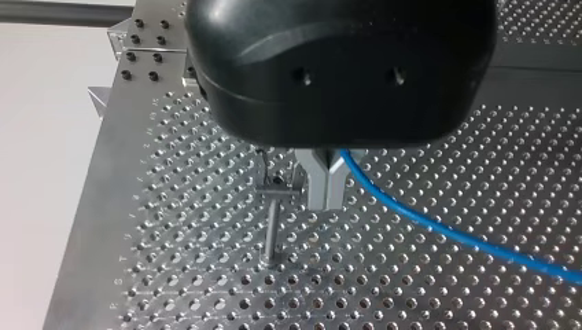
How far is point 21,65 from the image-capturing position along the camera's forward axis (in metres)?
0.51

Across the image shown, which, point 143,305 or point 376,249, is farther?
point 376,249

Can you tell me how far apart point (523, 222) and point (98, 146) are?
42.4 cm

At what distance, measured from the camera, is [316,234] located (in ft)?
1.25

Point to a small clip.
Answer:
(275, 184)

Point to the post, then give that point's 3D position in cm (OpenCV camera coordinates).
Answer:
[273, 230], at (-1.7, 3.9, 31.5)

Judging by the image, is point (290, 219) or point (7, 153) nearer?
point (290, 219)

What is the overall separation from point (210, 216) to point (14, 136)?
0.25 m

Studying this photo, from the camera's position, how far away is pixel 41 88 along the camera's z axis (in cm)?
49.2

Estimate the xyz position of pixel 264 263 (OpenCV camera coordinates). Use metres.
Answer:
(-0.027, 0.074, 0.362)

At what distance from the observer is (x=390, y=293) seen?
358mm

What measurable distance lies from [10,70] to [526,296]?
610 mm

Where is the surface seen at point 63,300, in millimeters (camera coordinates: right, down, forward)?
(-183, 97, 331)

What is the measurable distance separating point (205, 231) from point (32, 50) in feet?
1.19

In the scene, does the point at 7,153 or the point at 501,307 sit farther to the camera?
the point at 7,153

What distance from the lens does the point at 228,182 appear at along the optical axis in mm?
408

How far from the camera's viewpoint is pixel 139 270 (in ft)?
1.15

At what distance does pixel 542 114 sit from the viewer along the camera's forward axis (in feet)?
1.62

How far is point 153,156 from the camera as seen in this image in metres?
0.41
